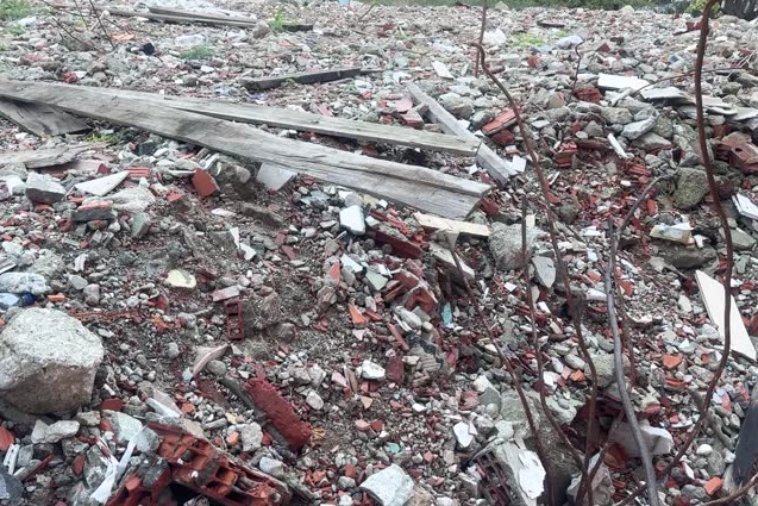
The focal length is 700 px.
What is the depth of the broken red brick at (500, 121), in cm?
491.8
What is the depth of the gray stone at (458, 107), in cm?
504.3
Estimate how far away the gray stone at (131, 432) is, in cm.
229.5
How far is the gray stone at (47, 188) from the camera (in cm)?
319.9
